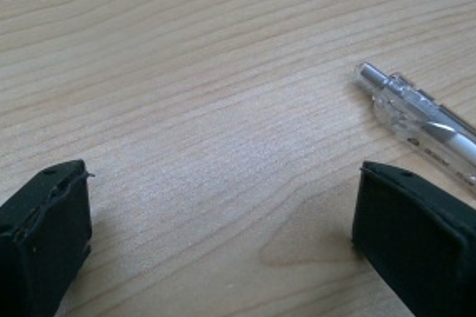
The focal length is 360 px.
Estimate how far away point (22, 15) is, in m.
0.147
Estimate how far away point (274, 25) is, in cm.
14.7
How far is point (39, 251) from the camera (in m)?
0.066
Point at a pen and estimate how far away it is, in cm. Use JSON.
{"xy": [458, 149], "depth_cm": 11.1}
